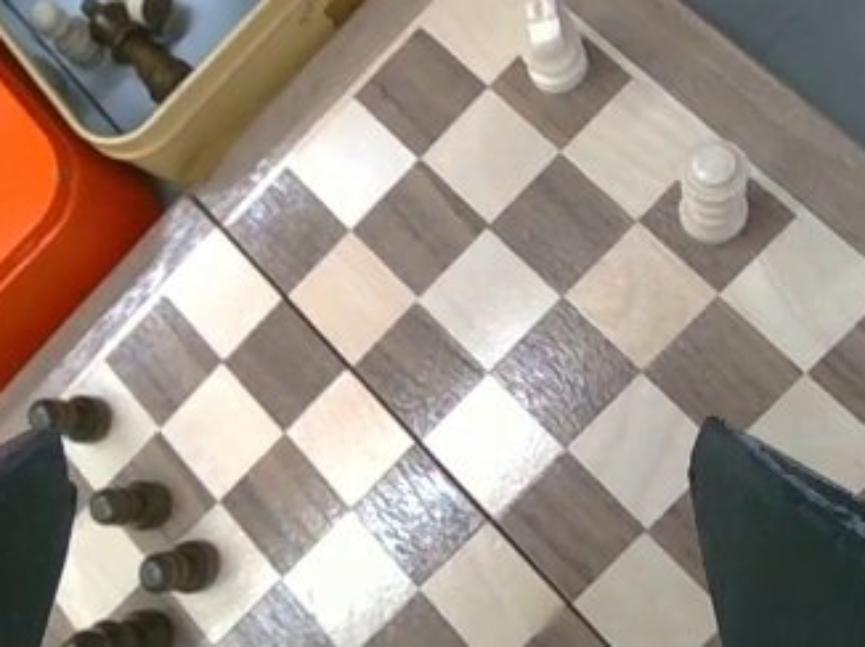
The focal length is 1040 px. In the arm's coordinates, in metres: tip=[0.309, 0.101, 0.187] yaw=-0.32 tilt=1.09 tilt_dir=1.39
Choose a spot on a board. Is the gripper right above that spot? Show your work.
Board: at (489, 335)
Going straight down, the gripper lands at: (529, 488)
Gap right in the image: about -0.010 m
Gap up in the image: about 0.044 m
Image right, in the arm's axes = (cos(yaw), sin(yaw)) = (cos(-0.32), sin(-0.32)) = (0.949, -0.315)
Image up, in the arm's axes = (-sin(yaw), cos(yaw)) = (0.315, 0.949)
Move = gap right * image right + gap up * image up = -0.010 * (0.949, -0.315) + 0.044 * (0.315, 0.949) = (0.004, 0.045) m
Goal = tip + move = (0.309, 0.101) + (0.004, 0.045) = (0.313, 0.146) m
Length of the move = sqrt(0.004^2 + 0.045^2) = 0.045 m
Lined up (within 0.02 m)? 0.045 >= 0.02, so no
